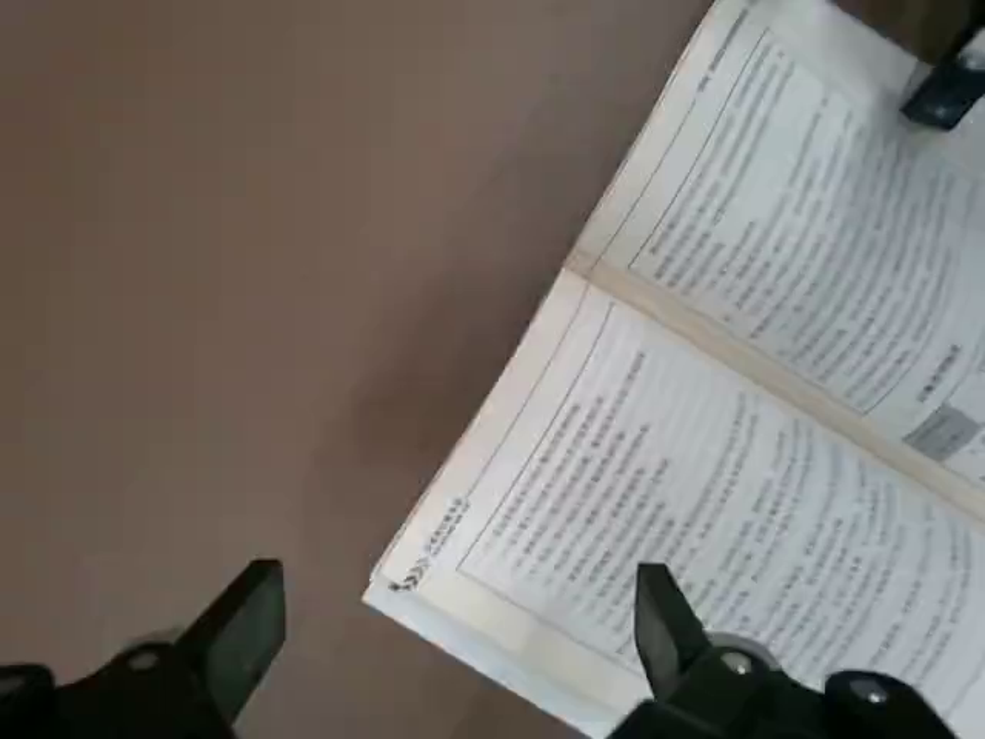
The left/right displacement of the book seen at column 739, row 399 relative to the tool tip is 0.104 metres right.
Looking through the wrist camera, the vertical separation between the gripper's forward line and the book seen at column 739, row 399 is 0.032 metres up.
The book seen at column 739, row 399 sits 0.236 metres from the camera.
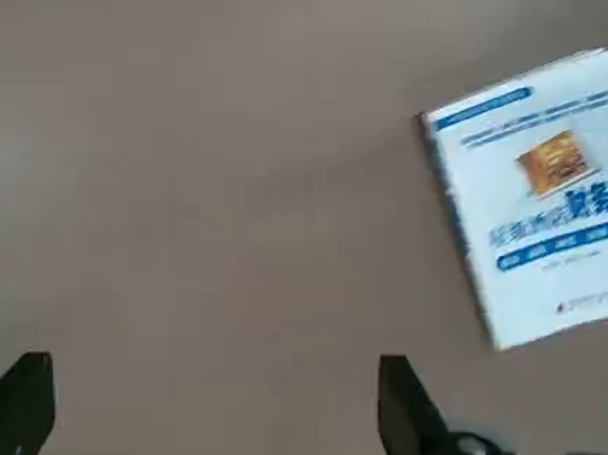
The left/right displacement of the book seen at column 557, row 199 relative to the tool tip is 0.280 metres right.
The book seen at column 557, row 199 sits 0.494 metres from the camera.
